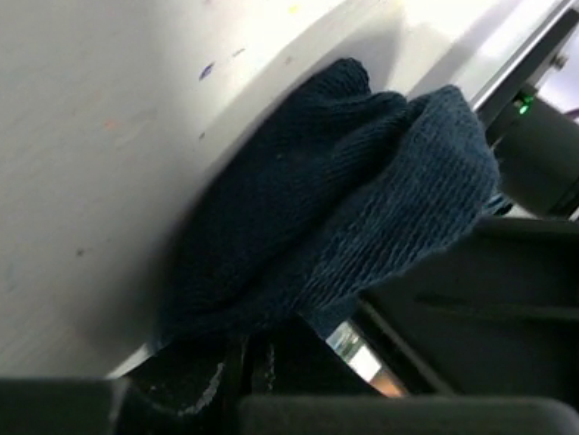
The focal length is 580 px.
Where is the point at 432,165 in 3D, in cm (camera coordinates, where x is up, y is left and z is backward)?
(0.9, -2.5, -9.9)

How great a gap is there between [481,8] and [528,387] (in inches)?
4.55

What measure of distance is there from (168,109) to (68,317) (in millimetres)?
39

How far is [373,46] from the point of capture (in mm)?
123

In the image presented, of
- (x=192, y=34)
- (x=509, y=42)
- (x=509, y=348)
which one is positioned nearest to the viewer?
(x=192, y=34)

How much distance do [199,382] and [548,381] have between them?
106 millimetres

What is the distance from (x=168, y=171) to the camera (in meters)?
0.087

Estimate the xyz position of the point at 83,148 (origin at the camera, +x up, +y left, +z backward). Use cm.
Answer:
(0.8, 2.4, -6.6)

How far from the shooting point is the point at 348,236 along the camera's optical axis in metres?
0.096

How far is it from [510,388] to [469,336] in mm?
16

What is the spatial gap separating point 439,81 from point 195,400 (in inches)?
6.48

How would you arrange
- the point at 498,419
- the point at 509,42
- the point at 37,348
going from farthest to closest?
the point at 509,42 > the point at 37,348 > the point at 498,419

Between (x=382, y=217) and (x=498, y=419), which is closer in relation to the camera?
(x=498, y=419)

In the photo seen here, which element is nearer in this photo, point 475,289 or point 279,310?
point 279,310

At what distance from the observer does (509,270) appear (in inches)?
6.04

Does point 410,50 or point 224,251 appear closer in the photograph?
point 224,251

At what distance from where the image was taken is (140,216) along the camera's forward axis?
89mm

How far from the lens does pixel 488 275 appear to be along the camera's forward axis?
0.153 metres

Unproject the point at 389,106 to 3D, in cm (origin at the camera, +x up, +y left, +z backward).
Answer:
(2.0, -1.8, -10.5)

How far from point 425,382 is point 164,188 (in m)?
0.096

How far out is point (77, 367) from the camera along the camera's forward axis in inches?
4.24

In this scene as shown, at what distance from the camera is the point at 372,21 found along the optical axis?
11.3 cm

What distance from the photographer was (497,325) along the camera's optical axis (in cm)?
14.9
